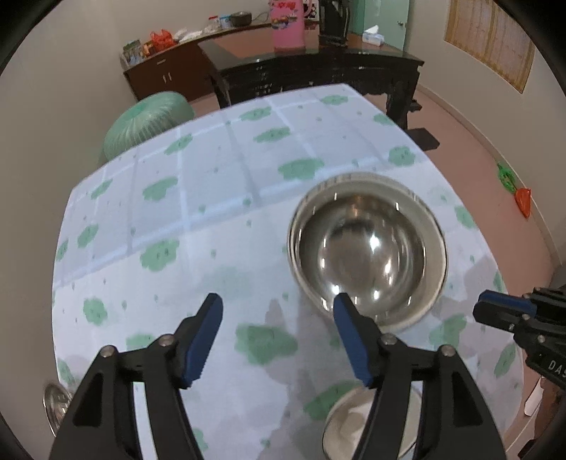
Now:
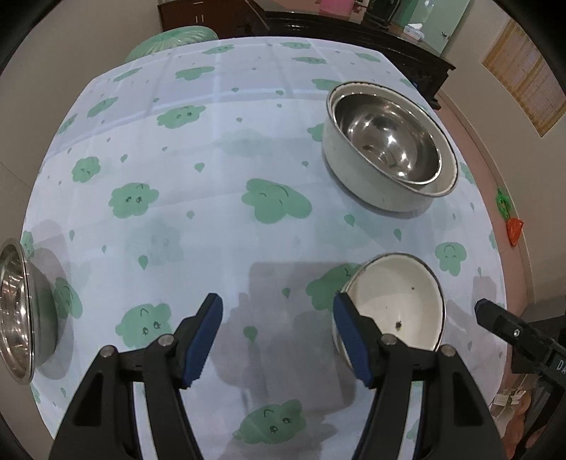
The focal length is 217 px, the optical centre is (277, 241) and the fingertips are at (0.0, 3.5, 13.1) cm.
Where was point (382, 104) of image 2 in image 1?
[353, 202]
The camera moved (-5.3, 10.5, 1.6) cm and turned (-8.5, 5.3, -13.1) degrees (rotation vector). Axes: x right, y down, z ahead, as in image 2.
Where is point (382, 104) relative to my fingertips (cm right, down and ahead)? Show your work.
Same point in image 1: (353, 202)
Lens distortion: too large to triangulate
Depth by eye ≈ 19.2 cm
Right of the camera ≈ 12.2 cm
Down from the camera ≈ -15.8 cm
From the fingertips = (right, down, depth) − fingertips = (12.2, -15.8, 19.2) − (0.0, 3.5, 13.1) = (12.2, -19.3, 6.1) cm
Would the fingertips close on that exact spot? no
